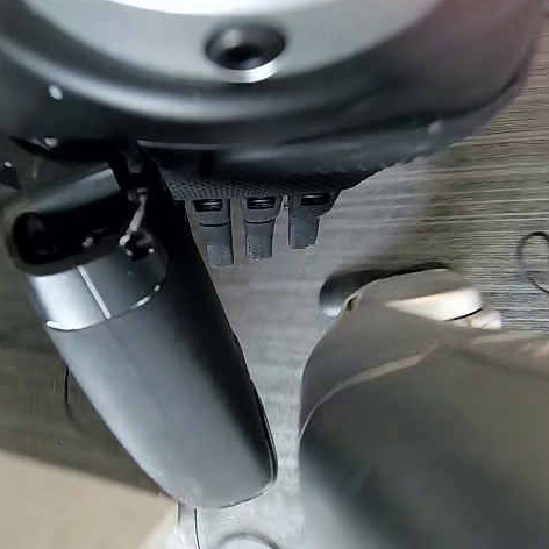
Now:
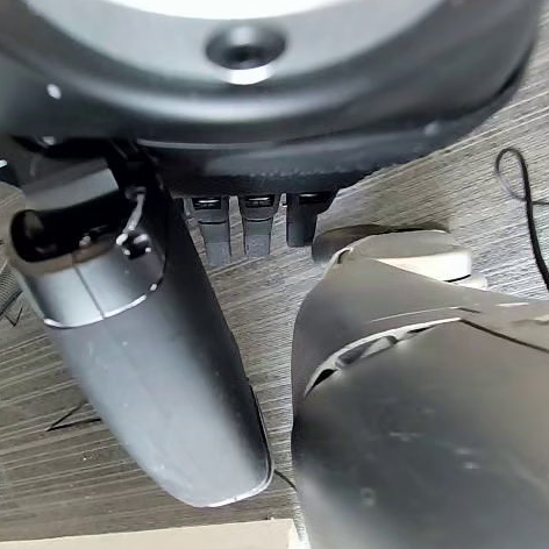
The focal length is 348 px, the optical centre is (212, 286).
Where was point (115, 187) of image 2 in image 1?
on the gripper
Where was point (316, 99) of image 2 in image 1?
on the gripper
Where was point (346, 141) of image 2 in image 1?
on the gripper
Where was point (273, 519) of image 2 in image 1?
hidden
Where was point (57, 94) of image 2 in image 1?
on the gripper
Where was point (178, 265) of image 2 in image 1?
on the gripper
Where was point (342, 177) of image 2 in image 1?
on the gripper
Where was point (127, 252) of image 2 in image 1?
on the gripper
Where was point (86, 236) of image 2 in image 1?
on the gripper
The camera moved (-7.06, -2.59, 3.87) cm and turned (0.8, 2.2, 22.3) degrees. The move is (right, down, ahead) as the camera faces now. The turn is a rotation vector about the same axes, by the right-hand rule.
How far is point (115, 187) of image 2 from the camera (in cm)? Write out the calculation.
Match in image 1: it moves with the camera, so can't triangulate
Estimated depth ≈ 5.9 cm
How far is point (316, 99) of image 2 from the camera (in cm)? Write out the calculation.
Match in image 1: it moves with the camera, so can't triangulate
Estimated depth ≈ 5.1 cm
